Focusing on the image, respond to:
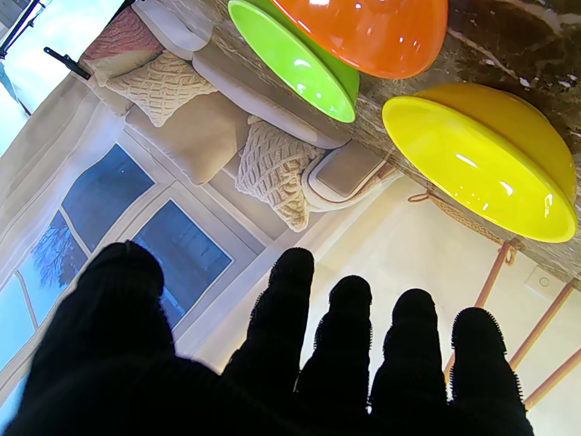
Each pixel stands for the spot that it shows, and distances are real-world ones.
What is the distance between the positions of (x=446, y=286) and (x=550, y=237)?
0.303 meters

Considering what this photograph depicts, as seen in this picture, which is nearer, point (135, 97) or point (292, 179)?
point (292, 179)

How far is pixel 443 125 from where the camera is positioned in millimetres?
242

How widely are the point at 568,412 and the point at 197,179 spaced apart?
717 mm

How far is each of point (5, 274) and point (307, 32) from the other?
0.946 meters

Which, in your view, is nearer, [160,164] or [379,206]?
[379,206]

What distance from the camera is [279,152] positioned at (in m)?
0.683

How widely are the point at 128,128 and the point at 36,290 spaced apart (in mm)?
418

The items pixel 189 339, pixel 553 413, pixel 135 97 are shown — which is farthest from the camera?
pixel 135 97

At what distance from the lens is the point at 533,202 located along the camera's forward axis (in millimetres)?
225

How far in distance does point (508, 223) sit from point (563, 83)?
0.390 feet

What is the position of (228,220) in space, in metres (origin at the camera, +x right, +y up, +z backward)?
(-0.118, -0.005, -0.645)

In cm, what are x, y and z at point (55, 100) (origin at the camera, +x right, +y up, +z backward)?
(-64.6, 32.2, -94.4)

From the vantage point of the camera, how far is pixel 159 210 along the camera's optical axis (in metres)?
0.705

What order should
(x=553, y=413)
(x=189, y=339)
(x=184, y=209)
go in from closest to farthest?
(x=553, y=413) < (x=189, y=339) < (x=184, y=209)

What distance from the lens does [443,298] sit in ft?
1.589

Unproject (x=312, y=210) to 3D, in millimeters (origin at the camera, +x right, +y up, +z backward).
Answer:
(42, 14, -604)

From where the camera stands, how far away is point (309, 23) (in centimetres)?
19.2

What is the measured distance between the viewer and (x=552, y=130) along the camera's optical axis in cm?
17.6

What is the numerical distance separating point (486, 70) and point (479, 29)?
31mm

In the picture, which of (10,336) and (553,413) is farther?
(10,336)

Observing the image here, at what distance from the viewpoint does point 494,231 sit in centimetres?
49.7

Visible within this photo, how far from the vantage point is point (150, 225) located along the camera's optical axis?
69.7cm
